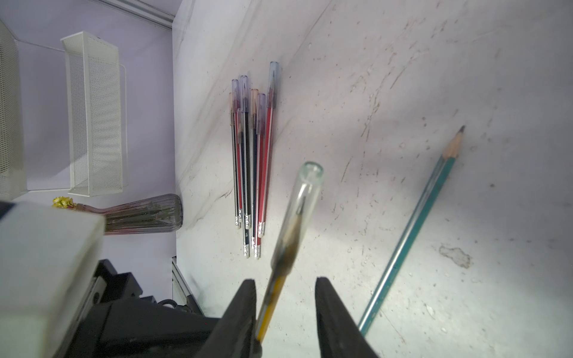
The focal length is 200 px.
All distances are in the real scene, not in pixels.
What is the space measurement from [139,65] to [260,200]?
0.622m

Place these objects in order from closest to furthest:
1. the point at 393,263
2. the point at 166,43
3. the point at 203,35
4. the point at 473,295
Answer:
the point at 473,295
the point at 393,263
the point at 203,35
the point at 166,43

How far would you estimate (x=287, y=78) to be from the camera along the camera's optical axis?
0.218 m

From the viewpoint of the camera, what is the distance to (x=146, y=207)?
0.537 m

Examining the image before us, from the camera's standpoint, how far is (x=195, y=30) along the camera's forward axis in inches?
17.60

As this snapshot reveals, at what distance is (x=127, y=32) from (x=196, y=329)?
76.5cm

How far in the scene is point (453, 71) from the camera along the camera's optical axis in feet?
0.369

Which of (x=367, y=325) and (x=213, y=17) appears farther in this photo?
(x=213, y=17)

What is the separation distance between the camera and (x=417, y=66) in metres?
0.126

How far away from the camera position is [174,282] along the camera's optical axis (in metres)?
0.680

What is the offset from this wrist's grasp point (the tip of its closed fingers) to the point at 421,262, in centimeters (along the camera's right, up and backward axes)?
(8.7, -0.1, -3.1)

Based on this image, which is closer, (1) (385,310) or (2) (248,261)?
(1) (385,310)

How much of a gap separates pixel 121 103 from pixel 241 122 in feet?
1.354

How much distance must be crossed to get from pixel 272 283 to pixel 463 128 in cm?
12.5

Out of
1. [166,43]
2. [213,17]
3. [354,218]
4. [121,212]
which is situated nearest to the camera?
[354,218]

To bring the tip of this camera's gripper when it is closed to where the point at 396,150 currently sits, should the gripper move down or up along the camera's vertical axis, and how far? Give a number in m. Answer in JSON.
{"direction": "up", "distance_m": 0.066}

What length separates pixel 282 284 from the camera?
9.1 centimetres

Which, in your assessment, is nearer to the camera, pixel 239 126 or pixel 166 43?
pixel 239 126

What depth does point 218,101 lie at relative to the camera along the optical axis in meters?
0.359

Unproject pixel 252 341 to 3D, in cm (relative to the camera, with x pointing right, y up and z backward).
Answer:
(-1.4, -7.1, -9.1)

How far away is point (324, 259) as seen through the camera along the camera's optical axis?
0.607 feet

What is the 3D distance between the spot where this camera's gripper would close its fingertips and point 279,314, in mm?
180

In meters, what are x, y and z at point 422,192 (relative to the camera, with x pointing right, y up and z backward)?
(0.087, -0.011, -0.125)

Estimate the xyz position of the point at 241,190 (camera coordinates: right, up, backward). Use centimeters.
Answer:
(-6.0, -2.1, -29.1)

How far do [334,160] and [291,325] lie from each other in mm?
179

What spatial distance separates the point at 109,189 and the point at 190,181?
180 mm

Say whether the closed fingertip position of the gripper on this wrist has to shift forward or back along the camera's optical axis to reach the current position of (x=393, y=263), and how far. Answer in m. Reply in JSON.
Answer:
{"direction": "forward", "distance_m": 0.042}
